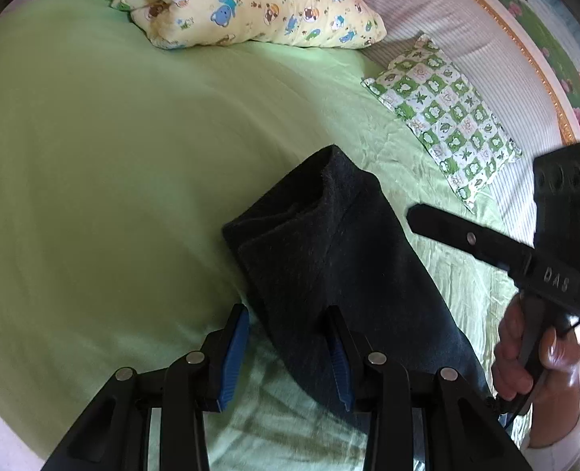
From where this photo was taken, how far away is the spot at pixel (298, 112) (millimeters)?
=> 228mm
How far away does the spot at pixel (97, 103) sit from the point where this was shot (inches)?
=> 4.1in
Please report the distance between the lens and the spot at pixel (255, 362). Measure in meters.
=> 0.107m
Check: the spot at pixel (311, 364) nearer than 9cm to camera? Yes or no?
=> no
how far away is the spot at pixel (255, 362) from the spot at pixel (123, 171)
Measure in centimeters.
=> 12.0cm
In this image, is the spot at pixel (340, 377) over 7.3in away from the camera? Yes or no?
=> no
